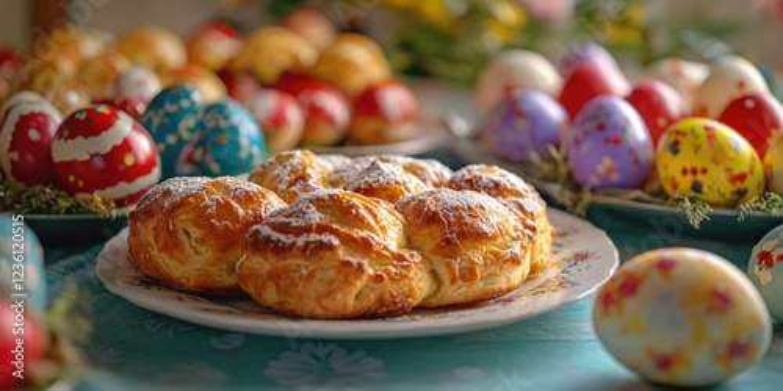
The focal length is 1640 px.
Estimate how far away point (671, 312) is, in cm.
66.6
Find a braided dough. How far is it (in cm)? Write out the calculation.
Position in the image: (345, 235)
Opposite edges: (129, 238), (552, 235)
Size in the image = √((552 − 129)² + (238 − 235)²) = 423 px
Actual size ≈ 19.4 cm
Distance = focal length × actual size ÷ size in the image = 1640 × 19.4 ÷ 423 = 75.2 cm
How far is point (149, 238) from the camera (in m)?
0.767
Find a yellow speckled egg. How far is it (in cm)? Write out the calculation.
Position in the image: (708, 163)
Opposite edges: (658, 143), (763, 183)
Size in the image = √((763 − 658)² + (183 − 143)²) = 112 px
Actual size ≈ 6.1 cm
Distance = focal length × actual size ÷ size in the image = 1640 × 6.1 ÷ 112 = 89.3 cm
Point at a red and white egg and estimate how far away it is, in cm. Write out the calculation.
Position in the image: (105, 155)
Opposite edges: (57, 132), (157, 182)
Size in the image = √((157 − 57)² + (182 − 132)²) = 112 px
Actual size ≈ 5.9 cm
Distance = focal length × actual size ÷ size in the image = 1640 × 5.9 ÷ 112 = 86.4 cm
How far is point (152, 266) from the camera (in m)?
0.766
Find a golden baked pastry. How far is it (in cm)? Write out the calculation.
Position in the image: (334, 258)
Opposite edges: (245, 254), (426, 265)
Size in the image = √((426 − 245)² + (265 − 254)²) = 181 px
Actual size ≈ 8.0 cm
Distance = focal length × actual size ÷ size in the image = 1640 × 8.0 ÷ 181 = 72.5 cm
